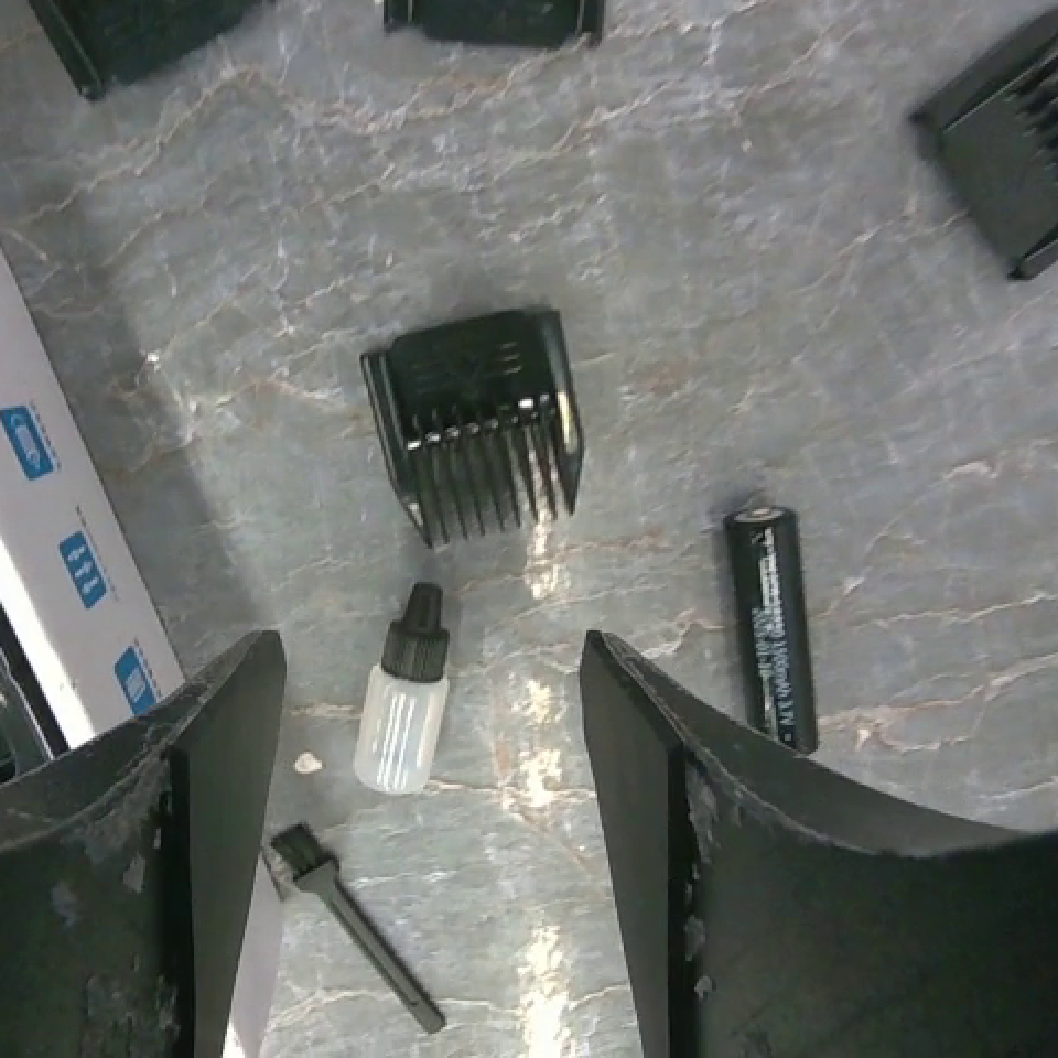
If this photo were flipped upside down, would the white black-capped bottle @ column 406, row 695 appear above the black comb guard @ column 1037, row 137?
=> Yes.
Of the two ends of the x-interval covering the white black-capped bottle @ column 406, row 695 and the black comb guard, which, left or right, is set by the white black-capped bottle @ column 406, row 695?
=> Left.
With y measured downward from the top of the image, whose center has the higher y number, the white black-capped bottle @ column 406, row 695 or the black comb guard?
=> The white black-capped bottle.
In which direction, right or left, would the battery @ column 763, row 534 travel across the frame if it were taken away from the middle?
=> Right.
Knock the battery @ column 763, row 534 into the white black-capped bottle @ column 406, row 695: which way does the white black-capped bottle @ column 406, row 695 go on camera, right or left?
=> Left.
